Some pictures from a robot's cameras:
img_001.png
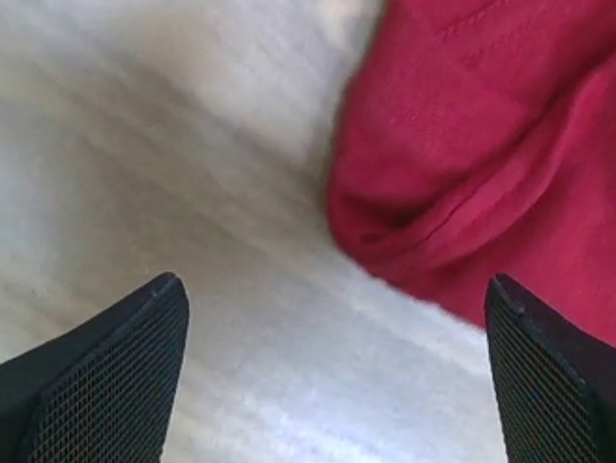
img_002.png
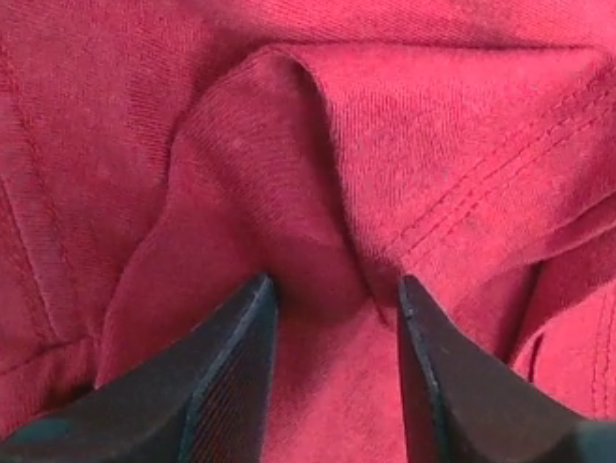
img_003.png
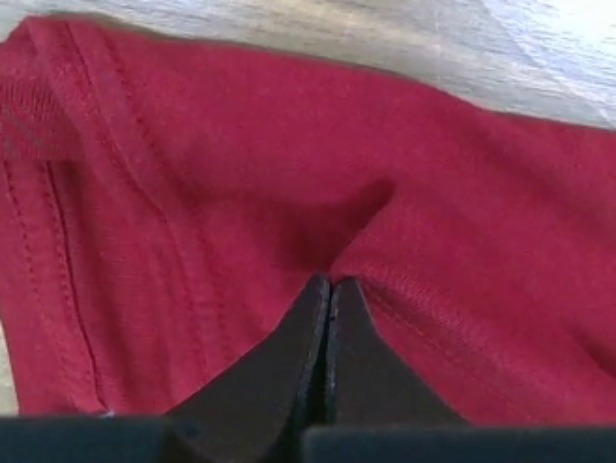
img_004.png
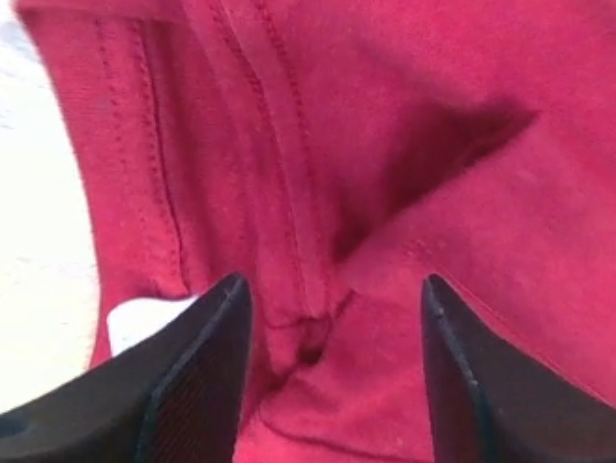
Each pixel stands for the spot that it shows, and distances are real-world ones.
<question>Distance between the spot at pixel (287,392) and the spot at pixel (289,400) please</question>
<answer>0.2 cm</answer>
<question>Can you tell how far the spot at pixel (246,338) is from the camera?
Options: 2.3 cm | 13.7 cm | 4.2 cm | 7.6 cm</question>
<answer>13.7 cm</answer>
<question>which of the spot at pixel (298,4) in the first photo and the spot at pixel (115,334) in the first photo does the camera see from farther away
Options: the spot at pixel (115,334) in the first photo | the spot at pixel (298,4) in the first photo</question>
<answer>the spot at pixel (298,4) in the first photo</answer>
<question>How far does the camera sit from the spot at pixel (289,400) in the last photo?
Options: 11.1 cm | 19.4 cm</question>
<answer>19.4 cm</answer>
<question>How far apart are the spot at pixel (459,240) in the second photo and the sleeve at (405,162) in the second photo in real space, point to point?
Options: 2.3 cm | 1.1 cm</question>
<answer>2.3 cm</answer>
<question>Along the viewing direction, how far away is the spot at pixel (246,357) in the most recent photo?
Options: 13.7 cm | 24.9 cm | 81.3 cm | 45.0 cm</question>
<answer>13.7 cm</answer>
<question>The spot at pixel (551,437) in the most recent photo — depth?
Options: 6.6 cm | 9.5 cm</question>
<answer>6.6 cm</answer>
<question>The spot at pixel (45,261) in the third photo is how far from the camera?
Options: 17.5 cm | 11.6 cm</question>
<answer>17.5 cm</answer>
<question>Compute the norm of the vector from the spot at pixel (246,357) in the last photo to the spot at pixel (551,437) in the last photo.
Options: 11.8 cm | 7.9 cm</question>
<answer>7.9 cm</answer>
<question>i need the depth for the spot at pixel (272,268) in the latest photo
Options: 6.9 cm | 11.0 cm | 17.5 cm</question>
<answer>17.5 cm</answer>
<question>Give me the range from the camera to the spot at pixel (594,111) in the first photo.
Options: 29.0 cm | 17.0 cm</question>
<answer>17.0 cm</answer>
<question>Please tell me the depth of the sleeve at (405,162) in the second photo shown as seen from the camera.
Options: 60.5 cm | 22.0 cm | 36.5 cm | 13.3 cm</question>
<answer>13.3 cm</answer>
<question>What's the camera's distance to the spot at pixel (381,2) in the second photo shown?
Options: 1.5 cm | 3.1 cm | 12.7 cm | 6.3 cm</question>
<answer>12.7 cm</answer>
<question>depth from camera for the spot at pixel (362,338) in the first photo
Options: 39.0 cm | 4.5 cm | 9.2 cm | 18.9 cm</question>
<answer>18.9 cm</answer>
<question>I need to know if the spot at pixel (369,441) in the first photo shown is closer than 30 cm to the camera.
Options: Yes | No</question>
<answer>Yes</answer>
